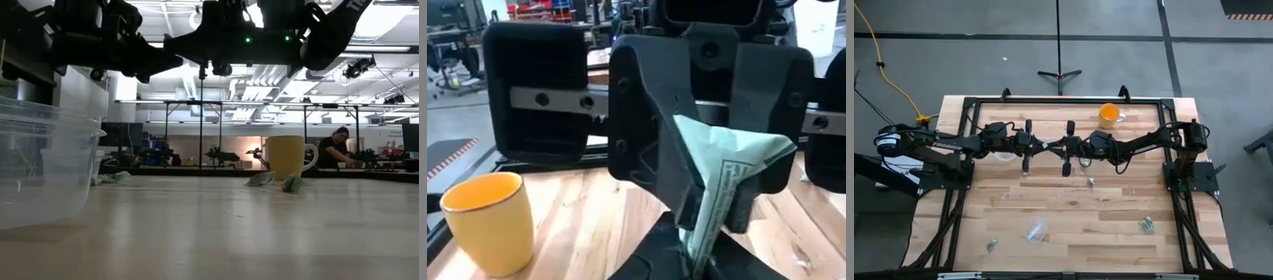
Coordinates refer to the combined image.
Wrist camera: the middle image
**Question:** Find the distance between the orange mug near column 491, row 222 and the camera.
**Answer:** about 34.6 cm

